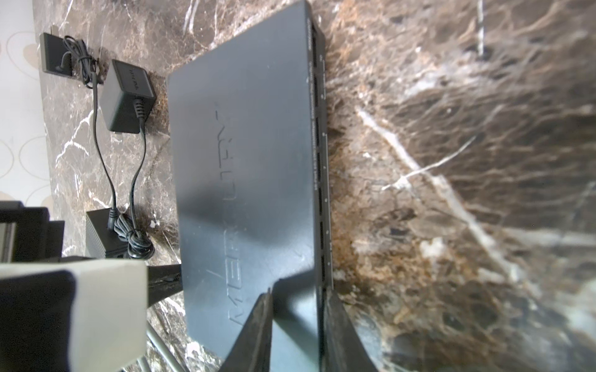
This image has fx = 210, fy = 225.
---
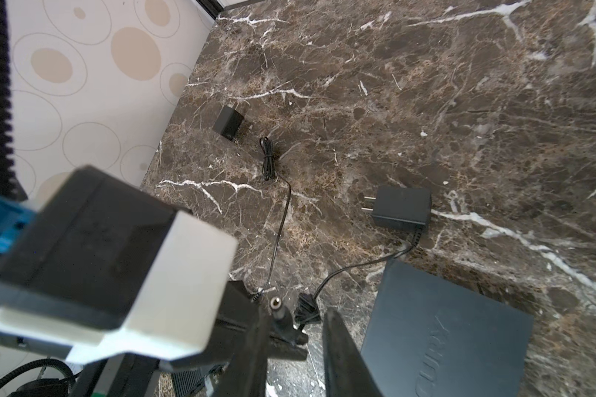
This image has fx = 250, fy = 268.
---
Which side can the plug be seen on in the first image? Left.
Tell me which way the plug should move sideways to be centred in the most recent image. Left.
